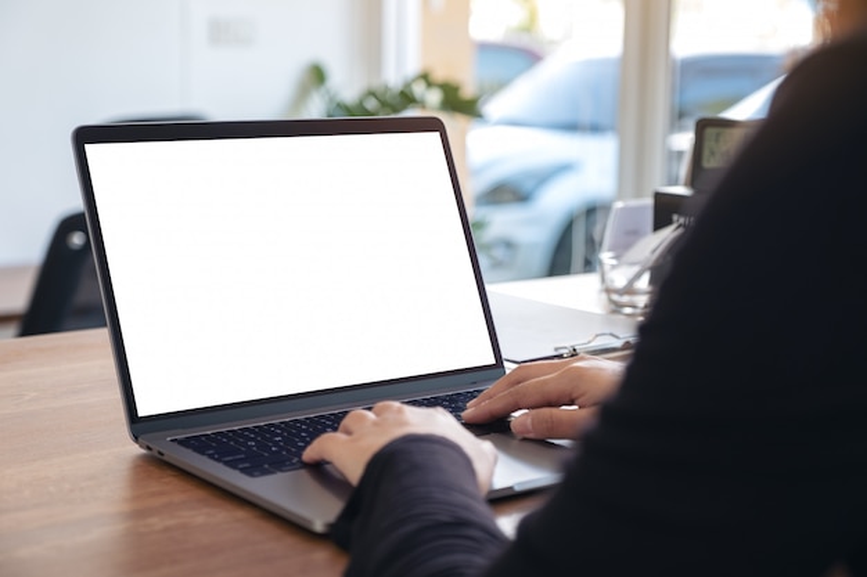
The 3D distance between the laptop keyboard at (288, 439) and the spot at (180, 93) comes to 2.70 m.
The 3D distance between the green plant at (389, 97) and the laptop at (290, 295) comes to 2.54 m.
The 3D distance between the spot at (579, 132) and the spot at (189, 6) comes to 0.88 m.
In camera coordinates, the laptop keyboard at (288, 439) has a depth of 1.37 m.
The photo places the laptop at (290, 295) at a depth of 1.47 m.
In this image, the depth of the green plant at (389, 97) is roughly 3.98 m.
